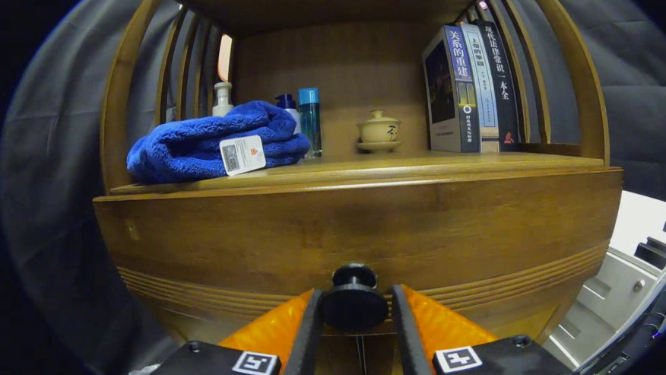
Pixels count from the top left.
Operator: depth of the teal-capped bottle located at (309, 119)
Robot: It's roughly 44.8cm from the lens.
Operator: Is the wooden countertop located at (456, 163) nearer the camera than the pump bottle located at (221, 99) is?
Robot: yep
Operator: If you measured straight from the teal-capped bottle located at (309, 119) to the folded blue towel located at (214, 141) with a ruler, what would you get?
Robot: Close to 27.0cm.
Operator: Is the folded blue towel located at (214, 141) less than 45cm away from where the picture was taken?
Robot: yep
Operator: Work out how far the spot at pixel (473, 42) is from the wooden countertop located at (456, 163).
Robot: ~31.0cm
Operator: How far from the camera would you say the lidded tea cup located at (378, 129) is?
Robot: The depth is 43.1cm.
